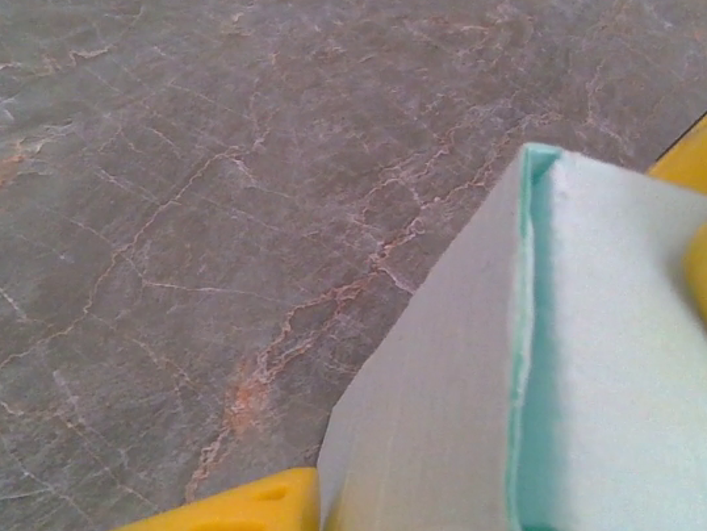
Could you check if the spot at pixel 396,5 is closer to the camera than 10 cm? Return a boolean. False
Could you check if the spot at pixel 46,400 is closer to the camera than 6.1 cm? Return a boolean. False
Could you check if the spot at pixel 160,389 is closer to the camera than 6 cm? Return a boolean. False
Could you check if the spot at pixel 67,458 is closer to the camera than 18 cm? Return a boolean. True
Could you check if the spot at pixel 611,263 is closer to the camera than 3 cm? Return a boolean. False
